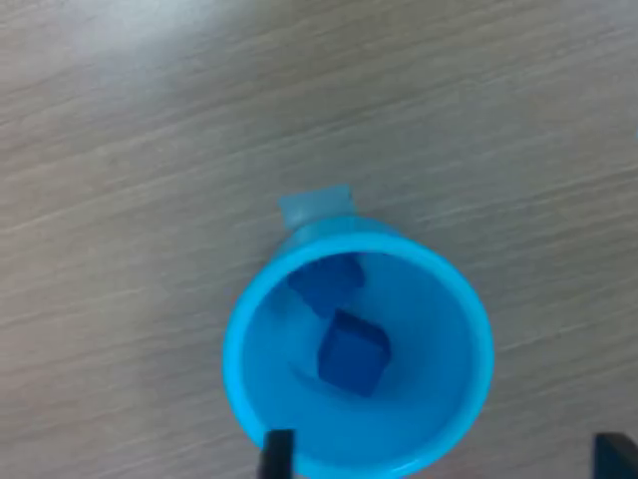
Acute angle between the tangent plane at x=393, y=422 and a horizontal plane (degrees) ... 83 deg
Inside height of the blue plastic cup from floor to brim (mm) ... 71 mm
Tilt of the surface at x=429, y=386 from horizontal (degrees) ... 86 deg
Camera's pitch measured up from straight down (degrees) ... 14 deg
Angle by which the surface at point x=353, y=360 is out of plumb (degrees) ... 87 deg
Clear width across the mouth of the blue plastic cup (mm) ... 90 mm
